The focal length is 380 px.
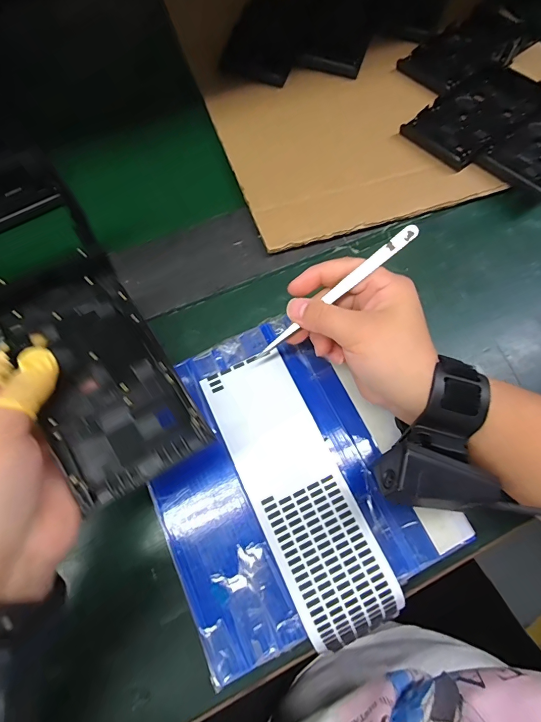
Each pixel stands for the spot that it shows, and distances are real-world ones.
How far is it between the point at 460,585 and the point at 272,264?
0.393m

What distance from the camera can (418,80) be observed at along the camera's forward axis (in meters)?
0.444

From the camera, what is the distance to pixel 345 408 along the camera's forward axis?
0.956 feet

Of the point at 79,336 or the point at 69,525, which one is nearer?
the point at 69,525

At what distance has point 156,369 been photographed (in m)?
0.225

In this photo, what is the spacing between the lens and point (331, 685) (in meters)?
0.320

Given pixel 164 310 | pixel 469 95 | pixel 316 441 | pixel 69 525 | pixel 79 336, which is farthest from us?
pixel 469 95

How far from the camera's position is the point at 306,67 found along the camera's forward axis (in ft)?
1.477

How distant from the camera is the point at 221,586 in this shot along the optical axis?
0.817 feet

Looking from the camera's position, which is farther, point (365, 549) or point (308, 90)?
point (308, 90)

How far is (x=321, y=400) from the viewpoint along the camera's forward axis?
11.46 inches

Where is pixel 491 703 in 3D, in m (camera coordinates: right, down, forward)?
(0.125, 0.194, 0.213)

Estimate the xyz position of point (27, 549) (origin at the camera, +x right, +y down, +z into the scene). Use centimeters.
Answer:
(-11.0, 8.5, 16.9)

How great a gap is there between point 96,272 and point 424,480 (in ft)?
0.808

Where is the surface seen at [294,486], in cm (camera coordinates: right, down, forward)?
(1.7, 8.9, 26.6)

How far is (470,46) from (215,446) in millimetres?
567

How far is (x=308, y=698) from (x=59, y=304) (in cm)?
37.0

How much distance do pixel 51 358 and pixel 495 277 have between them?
0.370 meters

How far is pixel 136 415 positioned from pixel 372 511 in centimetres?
17.4

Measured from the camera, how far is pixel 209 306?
1.067 ft

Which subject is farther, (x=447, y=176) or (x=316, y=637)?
(x=447, y=176)

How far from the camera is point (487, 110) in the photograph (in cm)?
42.3

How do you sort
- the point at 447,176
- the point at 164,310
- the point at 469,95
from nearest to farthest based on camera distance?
the point at 164,310, the point at 447,176, the point at 469,95
